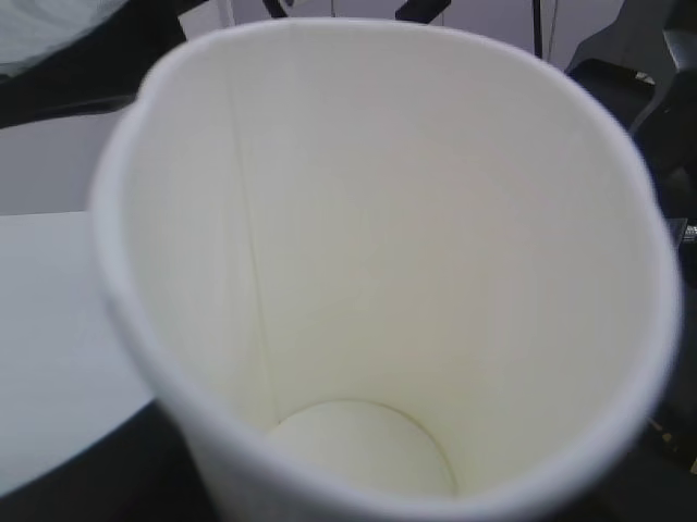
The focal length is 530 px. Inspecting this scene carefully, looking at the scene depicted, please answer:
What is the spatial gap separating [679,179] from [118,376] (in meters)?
0.44

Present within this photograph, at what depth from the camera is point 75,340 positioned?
0.46 meters

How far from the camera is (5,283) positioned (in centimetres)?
53.6

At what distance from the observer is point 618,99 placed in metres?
0.36

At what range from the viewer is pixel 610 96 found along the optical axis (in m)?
0.36

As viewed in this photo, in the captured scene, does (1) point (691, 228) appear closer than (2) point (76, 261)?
Yes

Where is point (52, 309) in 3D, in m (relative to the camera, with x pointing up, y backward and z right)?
(-0.061, -0.500, -0.274)

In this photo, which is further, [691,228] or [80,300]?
[80,300]

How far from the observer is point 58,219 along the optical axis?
640mm

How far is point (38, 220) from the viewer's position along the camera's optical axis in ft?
2.10

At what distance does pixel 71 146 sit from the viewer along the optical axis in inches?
25.20

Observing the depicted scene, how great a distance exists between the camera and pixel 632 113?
0.35m

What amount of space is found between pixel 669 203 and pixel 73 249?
56.0cm

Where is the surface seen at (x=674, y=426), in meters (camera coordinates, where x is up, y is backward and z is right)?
(-0.120, -0.353, 0.213)

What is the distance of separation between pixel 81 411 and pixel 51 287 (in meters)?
0.18

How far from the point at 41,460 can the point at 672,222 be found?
0.47 meters

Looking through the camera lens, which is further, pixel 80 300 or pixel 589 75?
pixel 80 300

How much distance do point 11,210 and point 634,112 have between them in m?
0.68

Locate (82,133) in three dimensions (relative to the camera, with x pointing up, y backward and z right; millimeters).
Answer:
(130, -636, -313)

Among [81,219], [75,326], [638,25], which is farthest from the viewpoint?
[81,219]

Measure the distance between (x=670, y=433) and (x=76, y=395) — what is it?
0.42 m

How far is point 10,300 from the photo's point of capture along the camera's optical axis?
0.51 meters

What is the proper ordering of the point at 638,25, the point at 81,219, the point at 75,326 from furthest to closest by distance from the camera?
the point at 81,219
the point at 75,326
the point at 638,25
